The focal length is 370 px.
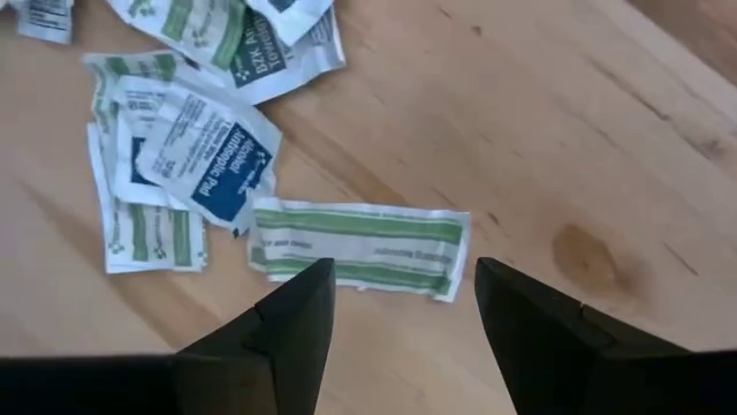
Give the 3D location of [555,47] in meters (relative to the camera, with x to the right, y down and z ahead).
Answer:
(0.058, -0.051, 0.117)

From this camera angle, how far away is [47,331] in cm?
18.8

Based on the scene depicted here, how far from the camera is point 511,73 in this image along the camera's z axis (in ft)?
0.398

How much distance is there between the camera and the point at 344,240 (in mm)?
144

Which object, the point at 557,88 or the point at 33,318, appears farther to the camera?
the point at 33,318

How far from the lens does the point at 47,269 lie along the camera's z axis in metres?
0.178

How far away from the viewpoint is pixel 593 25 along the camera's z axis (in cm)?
11.4

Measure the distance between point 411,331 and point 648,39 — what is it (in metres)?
0.127

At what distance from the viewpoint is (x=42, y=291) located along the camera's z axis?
18.2 cm

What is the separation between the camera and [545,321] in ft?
0.229

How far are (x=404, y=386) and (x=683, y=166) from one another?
0.423ft

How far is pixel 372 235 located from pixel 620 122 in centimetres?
9.1

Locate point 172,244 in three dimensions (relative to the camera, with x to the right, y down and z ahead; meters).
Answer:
(-0.086, 0.015, 0.157)

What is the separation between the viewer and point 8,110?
0.161m

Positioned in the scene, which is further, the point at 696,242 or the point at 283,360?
the point at 696,242

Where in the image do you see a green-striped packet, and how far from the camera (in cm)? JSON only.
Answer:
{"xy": [359, 247], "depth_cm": 14.4}

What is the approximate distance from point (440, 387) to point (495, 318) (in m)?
0.078
